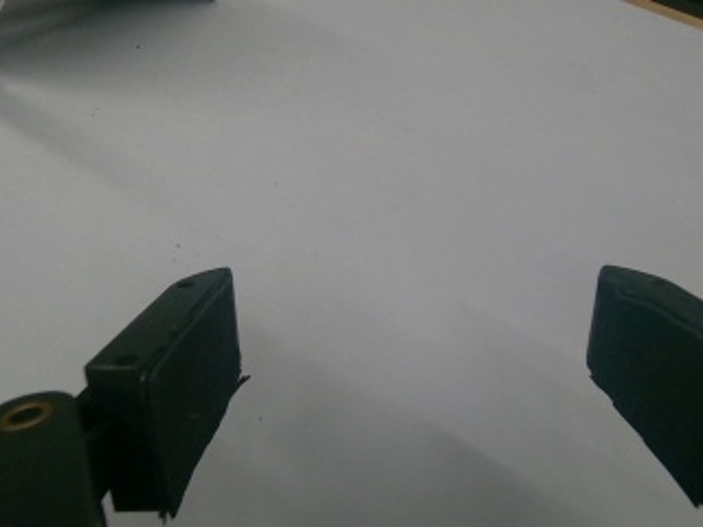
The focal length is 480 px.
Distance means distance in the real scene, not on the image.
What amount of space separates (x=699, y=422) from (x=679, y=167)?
19.6 centimetres

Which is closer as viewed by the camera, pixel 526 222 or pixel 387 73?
pixel 526 222

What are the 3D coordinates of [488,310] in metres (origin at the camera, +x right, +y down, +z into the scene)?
(0.044, 0.015, 0.150)

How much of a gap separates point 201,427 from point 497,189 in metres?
0.149

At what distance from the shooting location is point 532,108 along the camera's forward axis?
0.232m

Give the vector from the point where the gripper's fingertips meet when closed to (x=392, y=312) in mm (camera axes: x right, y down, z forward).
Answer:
(-1, 9, 33)

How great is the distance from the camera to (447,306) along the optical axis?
149mm

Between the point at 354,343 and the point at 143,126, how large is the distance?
0.118 m

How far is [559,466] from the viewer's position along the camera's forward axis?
0.121 m

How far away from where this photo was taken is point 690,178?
0.701 feet

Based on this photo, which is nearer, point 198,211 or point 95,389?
point 95,389

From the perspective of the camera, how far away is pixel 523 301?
0.154 m

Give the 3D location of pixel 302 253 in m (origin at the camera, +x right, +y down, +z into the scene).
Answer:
(-0.016, -0.003, 0.154)

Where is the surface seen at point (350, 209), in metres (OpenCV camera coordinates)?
(0.000, -0.019, 0.169)

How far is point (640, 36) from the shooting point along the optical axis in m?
0.312

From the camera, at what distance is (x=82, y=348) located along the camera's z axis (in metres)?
0.124

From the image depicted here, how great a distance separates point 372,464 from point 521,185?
0.129 m

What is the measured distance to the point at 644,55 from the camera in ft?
0.960

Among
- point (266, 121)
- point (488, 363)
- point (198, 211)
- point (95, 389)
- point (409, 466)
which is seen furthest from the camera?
point (266, 121)

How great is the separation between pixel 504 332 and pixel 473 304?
0.013m

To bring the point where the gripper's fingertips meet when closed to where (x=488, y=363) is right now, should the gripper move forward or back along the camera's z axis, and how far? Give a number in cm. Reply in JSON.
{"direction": "forward", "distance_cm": 2.6}

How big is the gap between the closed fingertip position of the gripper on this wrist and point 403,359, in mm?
31

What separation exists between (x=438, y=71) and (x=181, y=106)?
127 millimetres

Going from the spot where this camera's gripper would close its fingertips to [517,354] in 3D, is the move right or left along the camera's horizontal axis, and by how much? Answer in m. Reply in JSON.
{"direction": "right", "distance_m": 0.036}

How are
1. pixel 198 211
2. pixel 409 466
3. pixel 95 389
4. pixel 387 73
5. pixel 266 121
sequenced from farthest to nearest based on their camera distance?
pixel 387 73 → pixel 266 121 → pixel 198 211 → pixel 409 466 → pixel 95 389

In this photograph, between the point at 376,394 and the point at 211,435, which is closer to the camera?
the point at 211,435

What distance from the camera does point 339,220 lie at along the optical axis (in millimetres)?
166
